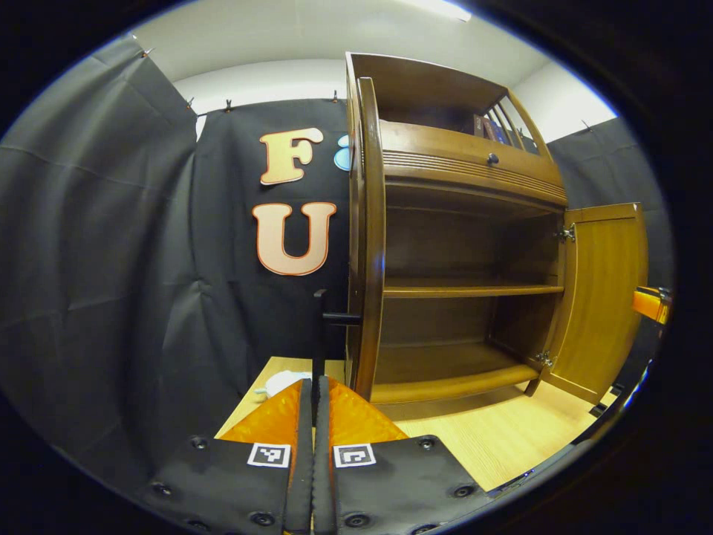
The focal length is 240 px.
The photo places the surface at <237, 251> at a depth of 85.1 cm.
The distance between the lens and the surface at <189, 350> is 66.7 cm.
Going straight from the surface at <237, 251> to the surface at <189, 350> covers 48.4 cm.
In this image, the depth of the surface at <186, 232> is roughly 72.3 cm.
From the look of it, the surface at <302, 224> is 85.6 cm from the camera.
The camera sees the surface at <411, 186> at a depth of 39.6 cm.
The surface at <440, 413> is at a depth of 47.9 cm.
